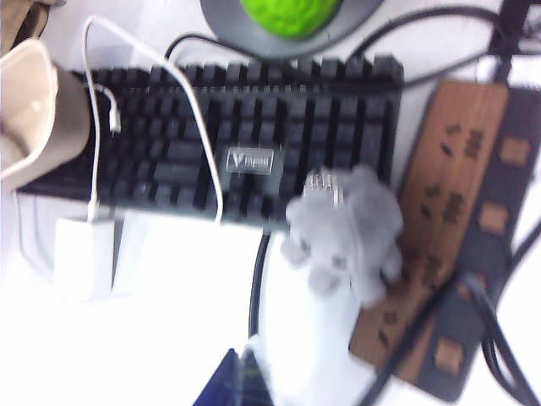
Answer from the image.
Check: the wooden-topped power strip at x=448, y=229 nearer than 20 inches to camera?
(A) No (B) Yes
(B) Yes
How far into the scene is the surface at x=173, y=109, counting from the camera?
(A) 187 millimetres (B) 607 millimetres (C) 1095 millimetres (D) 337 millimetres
(D) 337 millimetres
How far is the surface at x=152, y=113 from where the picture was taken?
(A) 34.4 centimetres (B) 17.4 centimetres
(A) 34.4 centimetres
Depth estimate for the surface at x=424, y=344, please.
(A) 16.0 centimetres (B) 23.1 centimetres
(B) 23.1 centimetres
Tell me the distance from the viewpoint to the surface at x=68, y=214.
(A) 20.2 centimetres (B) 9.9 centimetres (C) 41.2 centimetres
(C) 41.2 centimetres
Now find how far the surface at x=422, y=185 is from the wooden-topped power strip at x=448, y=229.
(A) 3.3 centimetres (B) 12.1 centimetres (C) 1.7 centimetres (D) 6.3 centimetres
(A) 3.3 centimetres
